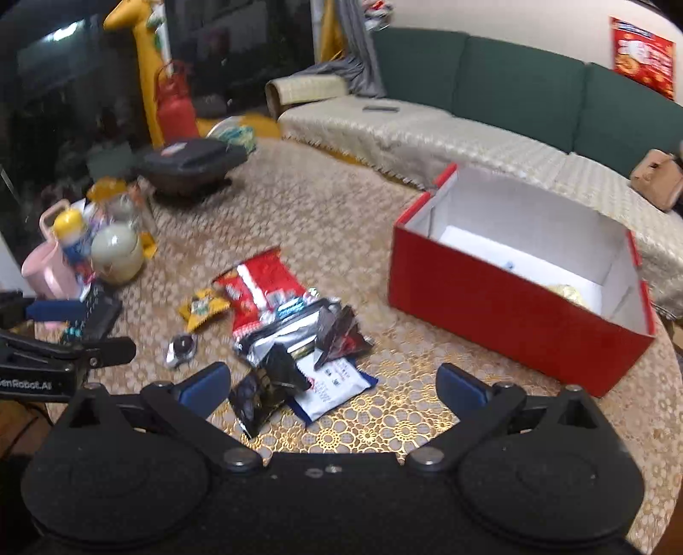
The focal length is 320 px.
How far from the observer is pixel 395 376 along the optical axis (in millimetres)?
291

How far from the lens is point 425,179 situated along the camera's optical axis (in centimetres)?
105.3

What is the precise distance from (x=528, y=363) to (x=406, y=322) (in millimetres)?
141

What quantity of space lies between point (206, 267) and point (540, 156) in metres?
1.153

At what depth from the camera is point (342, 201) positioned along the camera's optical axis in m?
0.536

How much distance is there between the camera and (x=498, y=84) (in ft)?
3.678

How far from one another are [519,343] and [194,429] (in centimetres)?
29.4

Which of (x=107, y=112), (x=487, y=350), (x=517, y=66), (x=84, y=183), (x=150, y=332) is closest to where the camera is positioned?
(x=487, y=350)

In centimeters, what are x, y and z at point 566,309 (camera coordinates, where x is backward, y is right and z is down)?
(-21.0, 18.8, 1.5)

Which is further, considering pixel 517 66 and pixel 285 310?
pixel 517 66

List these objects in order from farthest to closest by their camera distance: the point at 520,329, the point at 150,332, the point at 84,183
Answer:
the point at 84,183
the point at 150,332
the point at 520,329

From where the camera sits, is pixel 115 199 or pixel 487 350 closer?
pixel 487 350

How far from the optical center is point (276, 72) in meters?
1.737

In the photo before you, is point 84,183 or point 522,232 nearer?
point 522,232

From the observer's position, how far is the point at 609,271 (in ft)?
1.082

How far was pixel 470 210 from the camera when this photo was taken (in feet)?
1.410

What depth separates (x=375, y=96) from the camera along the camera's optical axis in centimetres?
153.2

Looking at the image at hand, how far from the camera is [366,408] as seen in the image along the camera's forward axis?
268 mm

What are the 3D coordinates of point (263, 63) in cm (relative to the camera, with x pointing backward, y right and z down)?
(-166.0, -47.6, -148.7)

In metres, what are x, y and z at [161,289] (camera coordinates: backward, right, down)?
(-0.398, -0.244, -0.002)

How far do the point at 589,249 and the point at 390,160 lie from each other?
0.900 m

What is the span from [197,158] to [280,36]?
1.813 metres

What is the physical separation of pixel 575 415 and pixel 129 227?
1.717 ft
